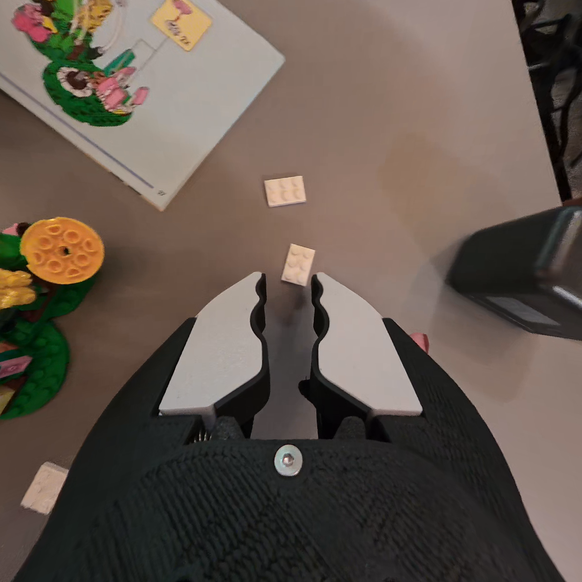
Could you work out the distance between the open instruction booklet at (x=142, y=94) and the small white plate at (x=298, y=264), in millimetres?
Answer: 142 mm
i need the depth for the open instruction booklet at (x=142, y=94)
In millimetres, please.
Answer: 150 mm
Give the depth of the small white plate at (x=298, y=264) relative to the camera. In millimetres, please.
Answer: 158 mm
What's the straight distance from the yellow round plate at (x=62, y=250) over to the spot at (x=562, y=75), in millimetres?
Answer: 468 mm
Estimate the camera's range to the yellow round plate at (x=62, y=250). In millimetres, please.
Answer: 121 mm
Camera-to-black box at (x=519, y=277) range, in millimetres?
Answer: 118 mm
